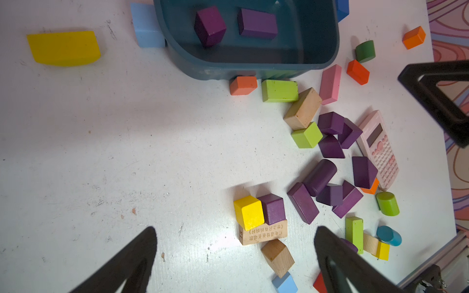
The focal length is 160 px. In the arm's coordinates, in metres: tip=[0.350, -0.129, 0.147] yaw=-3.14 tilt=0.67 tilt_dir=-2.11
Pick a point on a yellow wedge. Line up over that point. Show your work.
Yellow wedge: at (63, 48)
Spot straight below the gripper: (197, 194)
Error right in the picture ≈ -0.137 m
Error up in the picture ≈ 0.144 m
Picture right, in the arm's axes = (cos(yaw), sin(yaw)) = (cos(-3.14), sin(-3.14)) = (-1.000, -0.002)
Picture up, in the arm's axes = (-sin(yaw), cos(yaw)) = (0.002, -1.000)
Move = error right · picture right + error up · picture up = -0.137 · (-1.000, -0.002) + 0.144 · (0.002, -1.000) = (0.137, -0.144) m
Target = tip + move = (0.350, -0.129) + (0.137, -0.144) = (0.487, -0.273) m
Length of the move = √(0.137² + (-0.144)²) = 0.199 m
Lined up already (within 0.02 m)? 0.199 ≥ 0.02, so no
